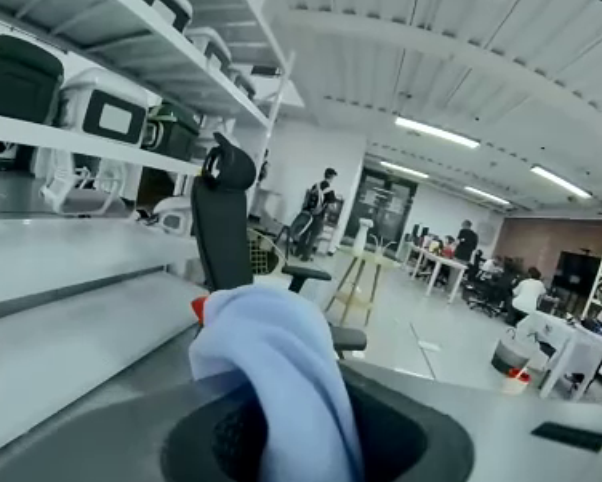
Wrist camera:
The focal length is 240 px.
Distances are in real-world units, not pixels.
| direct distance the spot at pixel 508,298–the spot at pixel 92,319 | 6055 millimetres |
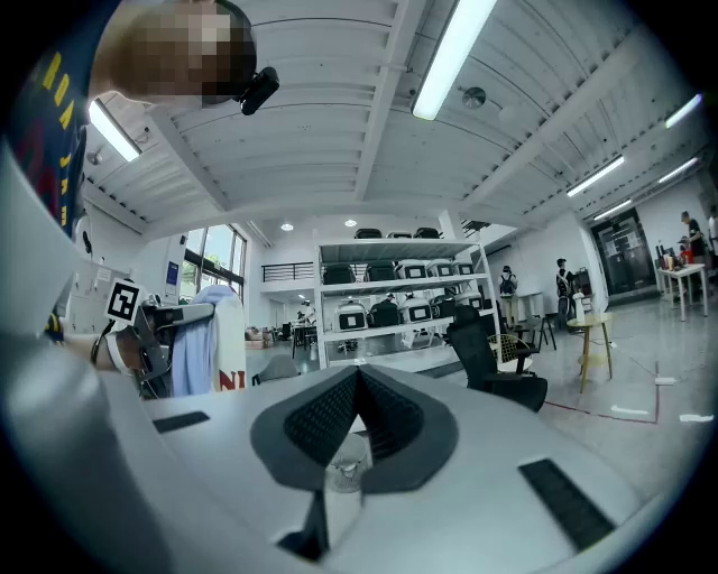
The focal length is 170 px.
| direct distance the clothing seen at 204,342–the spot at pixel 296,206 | 2281 millimetres |
